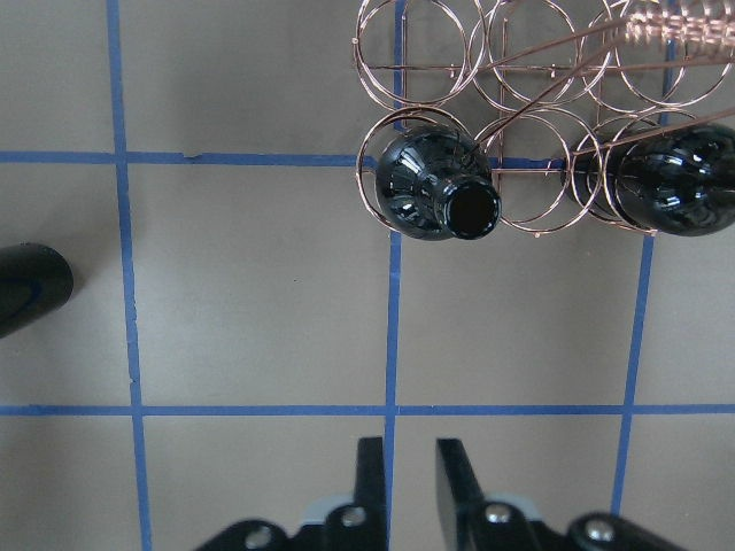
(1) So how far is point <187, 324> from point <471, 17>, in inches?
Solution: 14.4 in
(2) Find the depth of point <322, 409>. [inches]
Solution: 20.2 in
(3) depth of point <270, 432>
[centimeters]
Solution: 51.6 cm
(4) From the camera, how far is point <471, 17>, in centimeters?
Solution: 44.5 cm
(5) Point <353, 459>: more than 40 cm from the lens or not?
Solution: yes
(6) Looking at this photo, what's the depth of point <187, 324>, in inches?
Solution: 19.4 in
